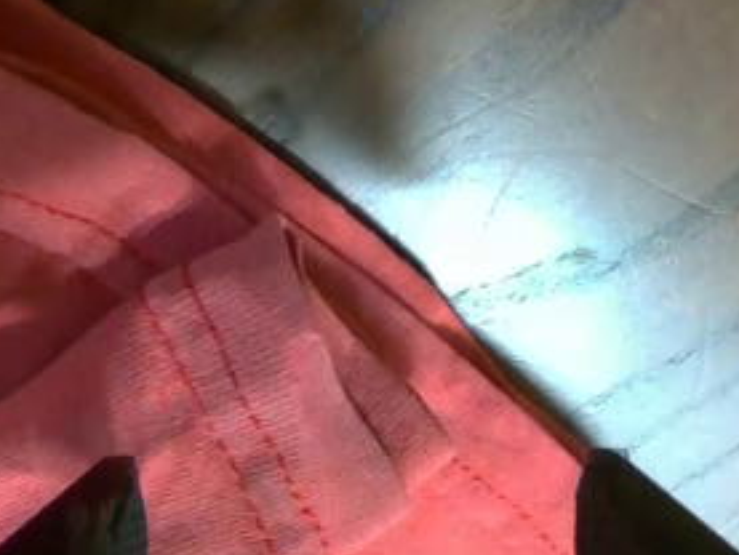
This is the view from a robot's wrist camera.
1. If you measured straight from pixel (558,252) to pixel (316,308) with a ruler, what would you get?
39 mm
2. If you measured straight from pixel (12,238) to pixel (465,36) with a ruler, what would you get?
62 mm
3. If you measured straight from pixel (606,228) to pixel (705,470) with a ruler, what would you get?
60 mm
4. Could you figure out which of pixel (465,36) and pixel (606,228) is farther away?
pixel (606,228)
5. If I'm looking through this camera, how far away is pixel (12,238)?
105 mm
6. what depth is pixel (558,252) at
130 mm
